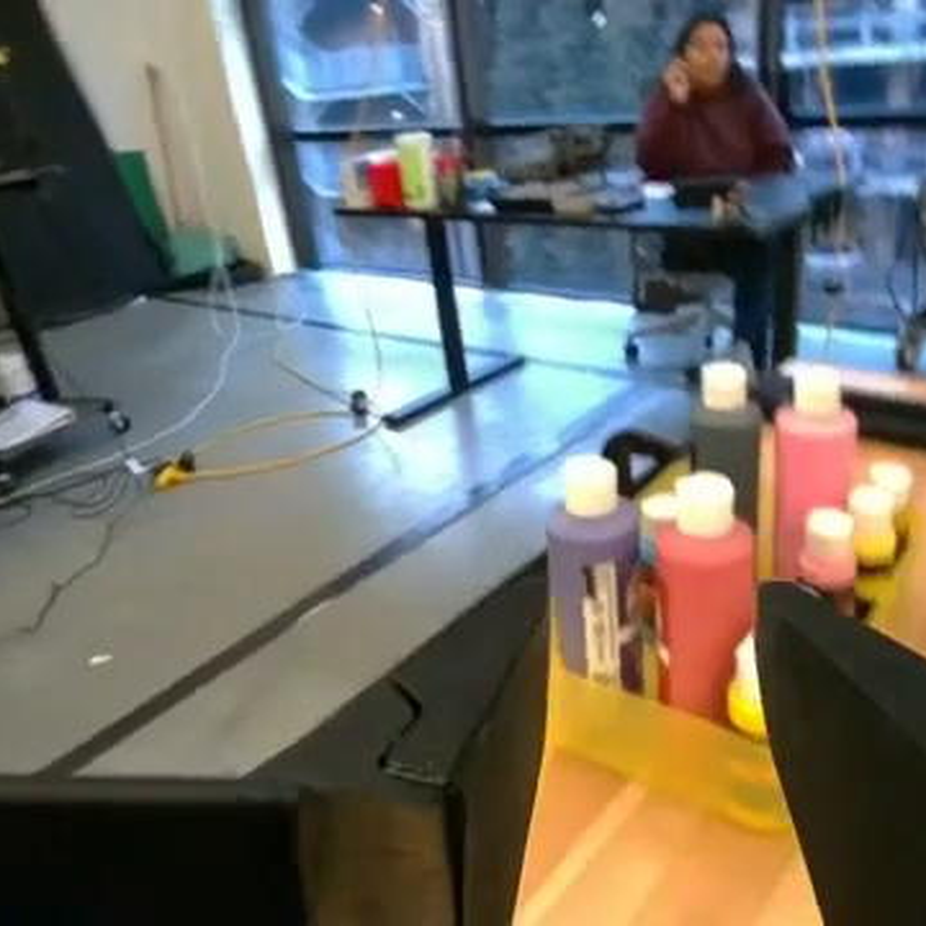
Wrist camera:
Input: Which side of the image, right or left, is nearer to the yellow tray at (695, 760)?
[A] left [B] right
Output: B
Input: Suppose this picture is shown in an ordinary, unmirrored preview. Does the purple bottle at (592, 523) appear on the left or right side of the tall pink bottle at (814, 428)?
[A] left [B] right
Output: A
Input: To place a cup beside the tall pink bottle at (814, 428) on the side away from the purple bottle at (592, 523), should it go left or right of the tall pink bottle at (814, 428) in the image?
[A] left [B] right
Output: B
